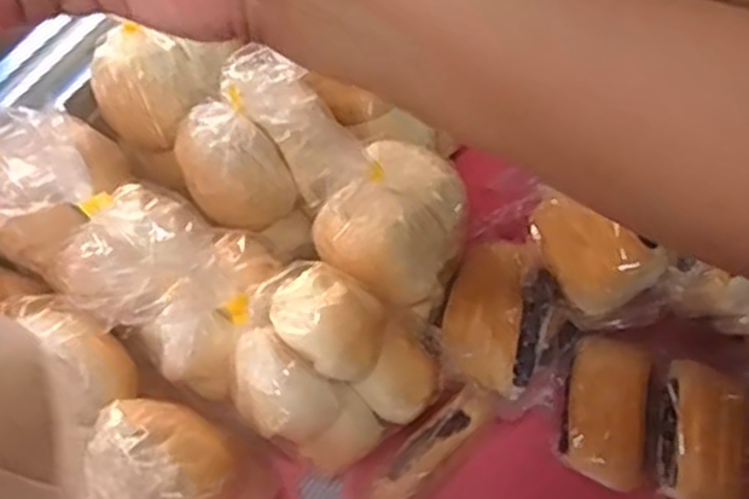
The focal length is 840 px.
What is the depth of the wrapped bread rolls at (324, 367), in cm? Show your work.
Opposite edges: (251, 297), (421, 412)
True size ≈ 13.5 cm
Size in pixels = √((421 − 251)² + (412 − 297)²) = 205 px
Depth = focal length × true size ÷ size in pixels = 840 × 13.5 ÷ 205 = 55.3 cm
